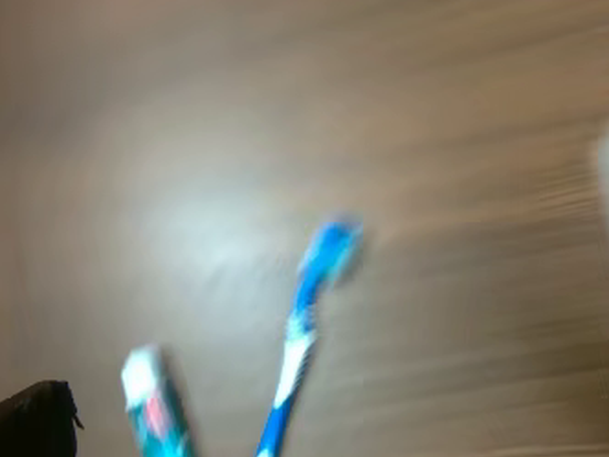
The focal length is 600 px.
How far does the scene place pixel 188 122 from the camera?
39.8 centimetres

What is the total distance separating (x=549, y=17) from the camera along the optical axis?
1.092 ft

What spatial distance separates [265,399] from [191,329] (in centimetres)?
6.3

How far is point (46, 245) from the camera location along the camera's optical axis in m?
0.419

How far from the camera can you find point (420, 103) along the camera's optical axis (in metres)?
0.351

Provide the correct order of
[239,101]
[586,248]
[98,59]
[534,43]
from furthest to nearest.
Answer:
[98,59] > [239,101] > [534,43] > [586,248]

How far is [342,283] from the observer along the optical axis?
35.2cm

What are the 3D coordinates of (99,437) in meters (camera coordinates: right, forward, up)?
(-0.125, 0.387, -0.129)

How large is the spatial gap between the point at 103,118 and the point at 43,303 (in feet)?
0.426

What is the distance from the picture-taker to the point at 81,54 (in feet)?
1.418

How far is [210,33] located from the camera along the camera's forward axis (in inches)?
15.85

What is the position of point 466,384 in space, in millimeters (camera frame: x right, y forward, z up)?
(89, 323, -85)

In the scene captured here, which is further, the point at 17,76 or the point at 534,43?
the point at 17,76

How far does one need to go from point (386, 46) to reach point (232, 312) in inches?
7.44

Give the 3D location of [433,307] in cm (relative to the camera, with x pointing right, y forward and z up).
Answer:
(7.3, 33.4, -4.4)

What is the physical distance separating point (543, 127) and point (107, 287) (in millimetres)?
289

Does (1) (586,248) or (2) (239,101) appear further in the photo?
(2) (239,101)

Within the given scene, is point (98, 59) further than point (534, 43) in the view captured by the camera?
Yes

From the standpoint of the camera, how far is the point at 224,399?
0.366 meters

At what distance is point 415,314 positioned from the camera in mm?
336

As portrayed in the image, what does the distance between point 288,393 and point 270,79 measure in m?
0.194

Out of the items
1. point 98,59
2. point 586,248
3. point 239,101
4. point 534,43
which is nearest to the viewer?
point 586,248

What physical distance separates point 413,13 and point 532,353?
0.213 m
